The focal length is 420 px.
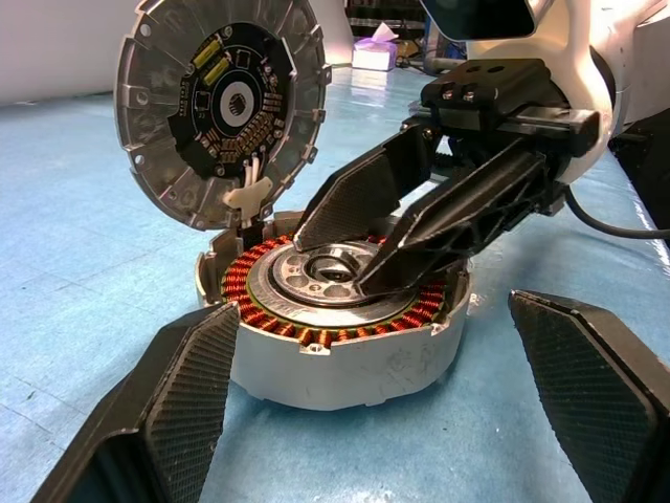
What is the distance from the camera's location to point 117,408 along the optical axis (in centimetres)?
6.2

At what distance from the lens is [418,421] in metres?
0.124

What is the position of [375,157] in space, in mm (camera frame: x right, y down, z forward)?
(15, -37, 158)

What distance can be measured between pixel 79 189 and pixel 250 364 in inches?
8.83

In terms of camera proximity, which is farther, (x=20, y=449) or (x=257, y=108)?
(x=257, y=108)

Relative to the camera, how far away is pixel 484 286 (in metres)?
0.193

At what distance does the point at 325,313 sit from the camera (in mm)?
124

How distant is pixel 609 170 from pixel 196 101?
15.48 inches

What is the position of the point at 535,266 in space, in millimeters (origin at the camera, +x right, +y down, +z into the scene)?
(105, 6, 215)

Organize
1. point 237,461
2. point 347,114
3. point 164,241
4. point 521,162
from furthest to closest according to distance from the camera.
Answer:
point 347,114
point 164,241
point 521,162
point 237,461

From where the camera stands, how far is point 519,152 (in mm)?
136

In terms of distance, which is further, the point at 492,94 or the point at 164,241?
the point at 164,241

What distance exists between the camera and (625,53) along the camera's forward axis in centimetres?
17.0

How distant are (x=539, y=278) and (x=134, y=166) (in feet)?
0.605

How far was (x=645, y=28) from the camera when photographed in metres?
0.169

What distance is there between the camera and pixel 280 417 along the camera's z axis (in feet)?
0.406

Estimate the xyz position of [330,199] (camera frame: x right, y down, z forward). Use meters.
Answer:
(-0.002, -0.020, 0.150)

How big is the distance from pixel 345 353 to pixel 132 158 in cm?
8.0

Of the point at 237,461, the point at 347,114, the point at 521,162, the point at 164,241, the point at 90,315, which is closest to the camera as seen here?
the point at 237,461

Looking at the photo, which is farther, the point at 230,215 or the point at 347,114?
the point at 347,114

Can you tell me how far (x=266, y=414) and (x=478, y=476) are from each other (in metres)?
0.062

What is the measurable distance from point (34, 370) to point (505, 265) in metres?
0.205

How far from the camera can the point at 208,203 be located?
0.147m
